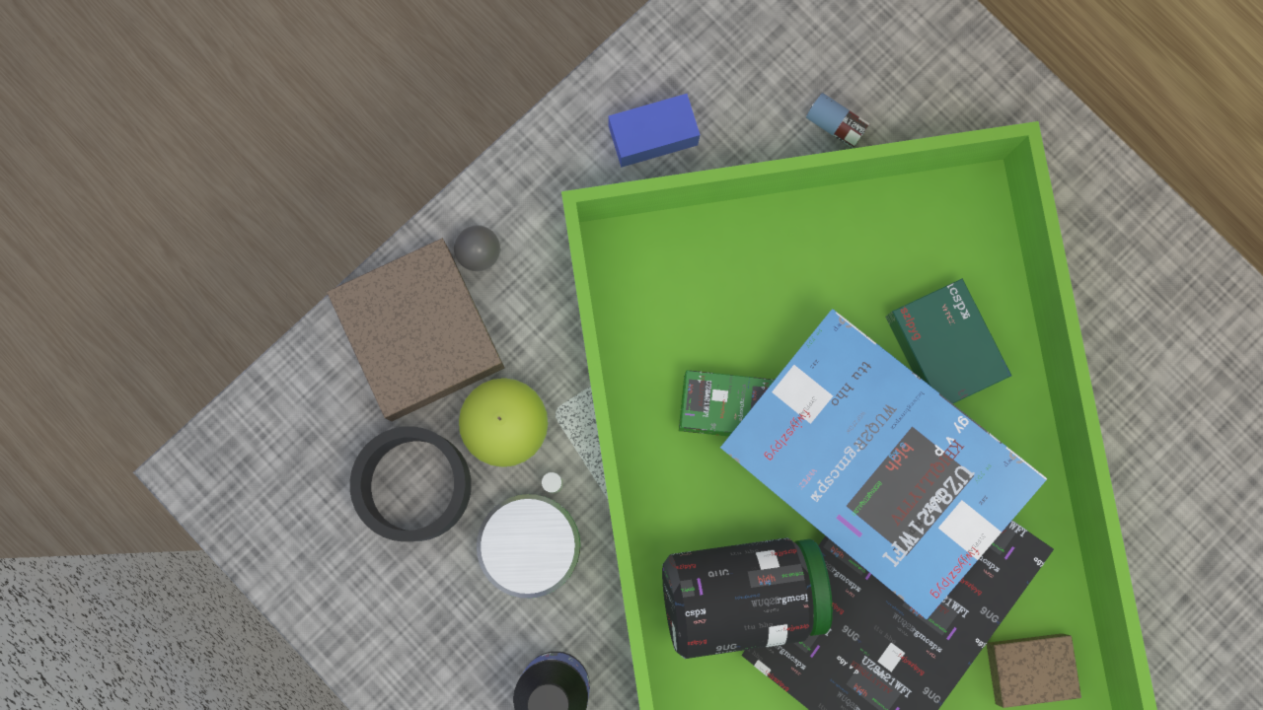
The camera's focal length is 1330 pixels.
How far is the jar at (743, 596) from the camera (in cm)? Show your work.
True span ≈ 12.7 cm
Edges: (665, 608), (829, 584)
Apparent span = √((829 − 665)² + (608 − 584)²) = 166 px
Distance = focal length × true span / apparent span = 1330 × 12.7 / 166 = 101.8 cm
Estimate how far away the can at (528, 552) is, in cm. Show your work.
True span ≈ 8.4 cm
Edges: (528, 494), (528, 598)
Apparent span = 598 − 494 = 104 px
Distance = focal length × true span / apparent span = 1330 × 8.4 / 104 = 107.4 cm
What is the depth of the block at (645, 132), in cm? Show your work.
True span ≈ 7.2 cm
Edges: (614, 141), (693, 119)
Apparent span = √((693 − 614)² + (141 − 119)²) = 82 px
Distance = focal length × true span / apparent span = 1330 × 7.2 / 82 = 116.8 cm
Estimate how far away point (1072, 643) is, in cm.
109.4
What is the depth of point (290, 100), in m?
1.914
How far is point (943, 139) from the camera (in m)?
1.101
